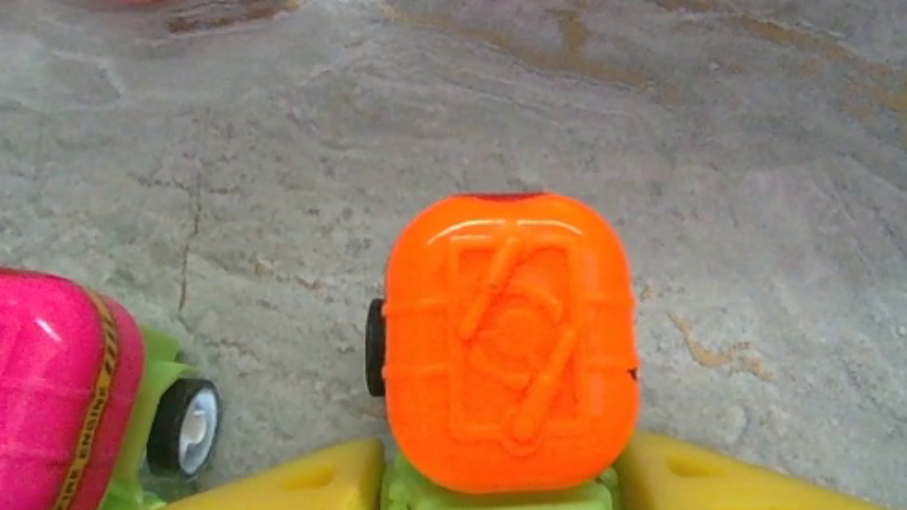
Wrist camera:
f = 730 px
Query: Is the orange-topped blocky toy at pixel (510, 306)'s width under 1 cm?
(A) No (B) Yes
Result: (A) No
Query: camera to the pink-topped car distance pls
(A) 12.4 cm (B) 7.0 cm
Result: (B) 7.0 cm
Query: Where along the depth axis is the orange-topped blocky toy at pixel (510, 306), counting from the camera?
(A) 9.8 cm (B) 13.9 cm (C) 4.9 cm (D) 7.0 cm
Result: (D) 7.0 cm
